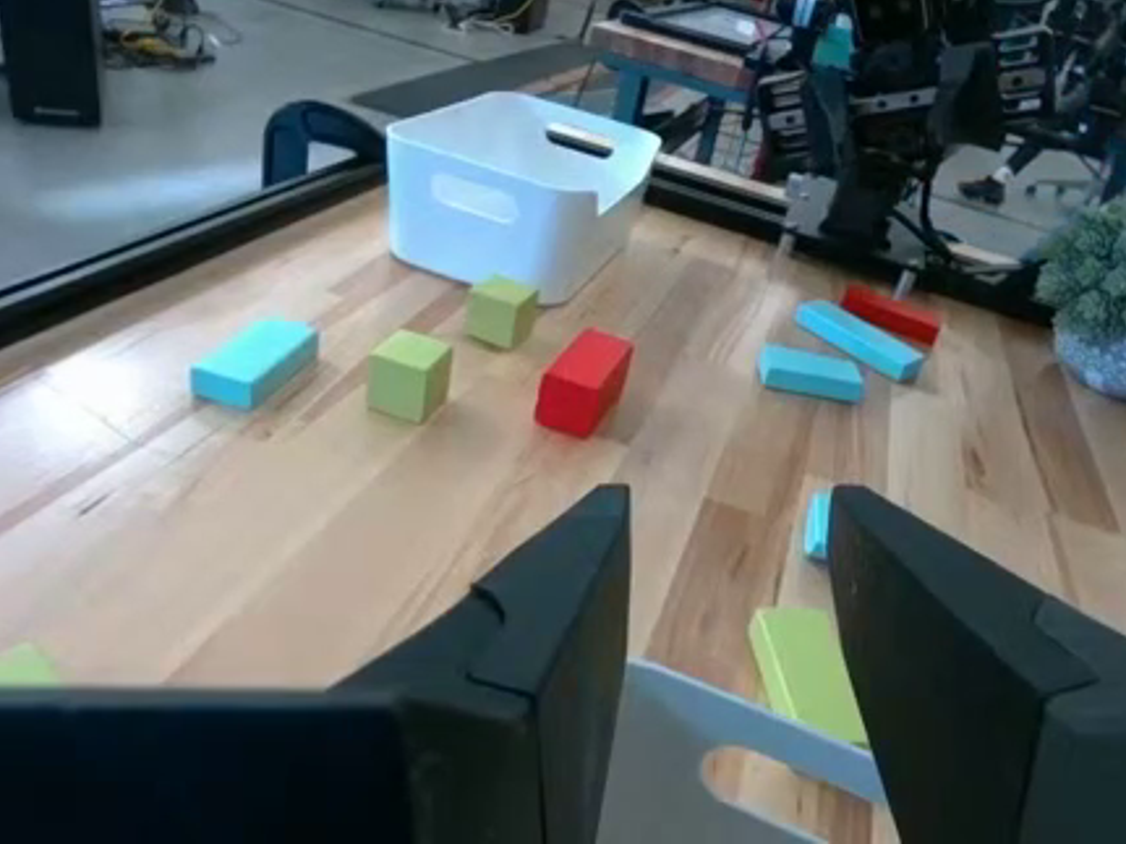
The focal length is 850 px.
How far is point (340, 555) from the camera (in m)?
0.309
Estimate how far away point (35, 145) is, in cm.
274.0
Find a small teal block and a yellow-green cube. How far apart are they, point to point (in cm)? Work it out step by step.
Small teal block: pixel (239, 374), depth ≈ 37.1 cm
Yellow-green cube: pixel (408, 359), depth ≈ 38.7 cm
Gap across the image ≈ 7.1 cm
Depth gap = 38.7 - 37.1 = 1.6 cm
Total distance = √(gap across the image² + depth gap²) = √(7.1² + 1.6²) = 7.3 cm
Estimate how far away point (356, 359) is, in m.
0.426
